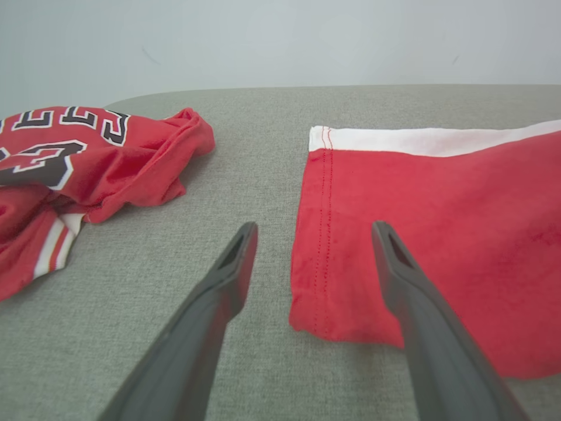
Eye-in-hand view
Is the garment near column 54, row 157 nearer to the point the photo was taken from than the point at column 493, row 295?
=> no
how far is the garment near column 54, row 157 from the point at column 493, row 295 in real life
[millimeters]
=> It's about 278 mm.
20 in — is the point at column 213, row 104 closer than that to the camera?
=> yes
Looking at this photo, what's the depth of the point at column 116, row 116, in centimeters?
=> Estimated at 26.0 cm.
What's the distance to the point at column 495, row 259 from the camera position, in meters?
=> Looks like 0.142 m.
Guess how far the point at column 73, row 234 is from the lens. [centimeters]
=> About 20.3 cm from the camera.
